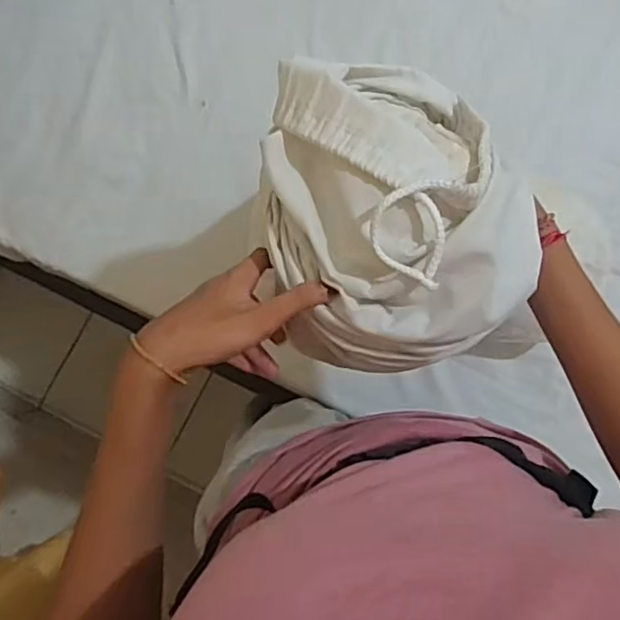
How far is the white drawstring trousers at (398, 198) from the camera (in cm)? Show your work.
Edges: (398, 67), (398, 373)
True size ≈ 20.8 cm
Size in pixels = 373 - 67 = 306 px
Focal length ≈ 620 px
Depth = focal length × true size / size in pixels = 620 × 20.8 / 306 = 42.1 cm
